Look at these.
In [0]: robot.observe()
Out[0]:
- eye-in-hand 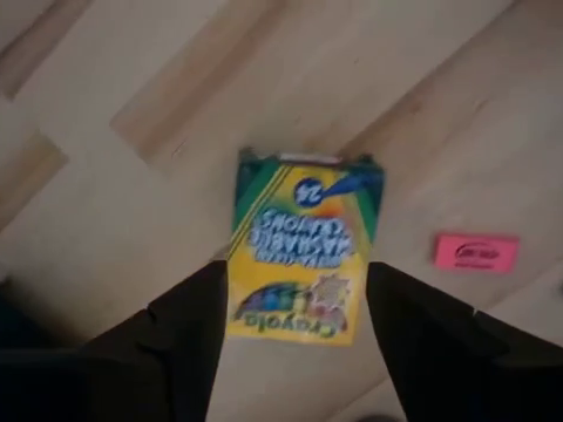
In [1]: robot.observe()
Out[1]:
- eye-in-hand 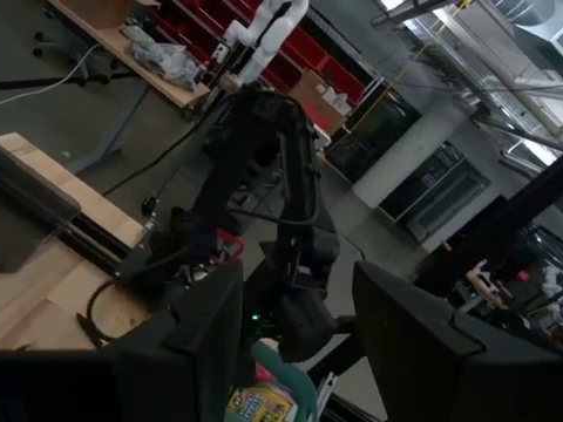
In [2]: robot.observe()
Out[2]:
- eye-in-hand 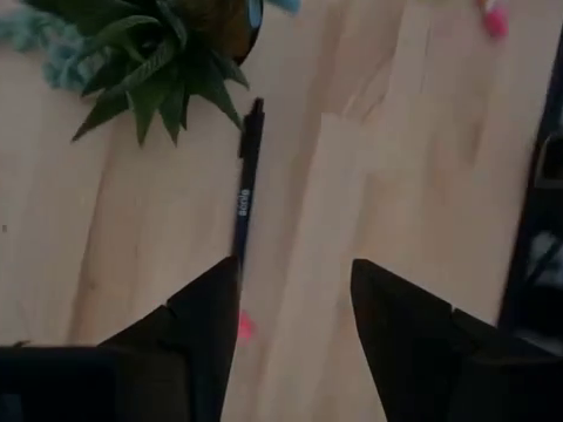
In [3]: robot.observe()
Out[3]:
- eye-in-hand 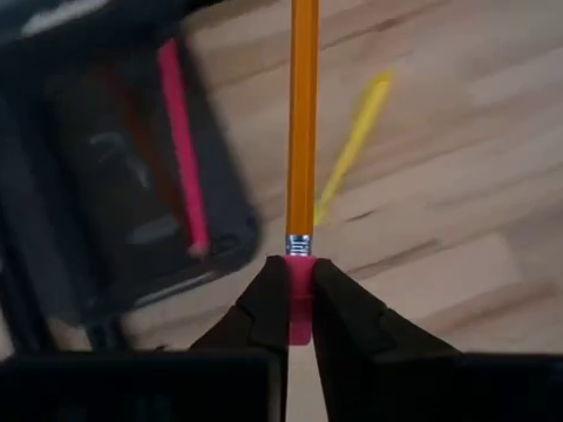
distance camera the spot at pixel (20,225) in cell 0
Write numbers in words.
Twenty-one centimetres.
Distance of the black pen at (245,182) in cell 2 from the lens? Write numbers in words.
Twenty-seven centimetres.
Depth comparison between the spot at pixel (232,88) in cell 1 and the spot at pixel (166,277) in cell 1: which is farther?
The spot at pixel (232,88) in cell 1.
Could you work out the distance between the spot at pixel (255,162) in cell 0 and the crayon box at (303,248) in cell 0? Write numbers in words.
Five centimetres.
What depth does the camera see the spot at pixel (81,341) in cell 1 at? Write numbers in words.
Fifty-three centimetres.
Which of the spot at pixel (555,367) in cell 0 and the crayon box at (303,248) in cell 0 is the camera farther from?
The crayon box at (303,248) in cell 0.
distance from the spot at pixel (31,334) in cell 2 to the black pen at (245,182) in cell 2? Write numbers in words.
Seventeen centimetres.
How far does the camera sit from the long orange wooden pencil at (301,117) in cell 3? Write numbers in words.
Ten centimetres.
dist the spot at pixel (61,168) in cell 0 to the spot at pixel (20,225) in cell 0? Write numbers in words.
Four centimetres.
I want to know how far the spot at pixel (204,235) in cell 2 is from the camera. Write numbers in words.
Twenty-seven centimetres.
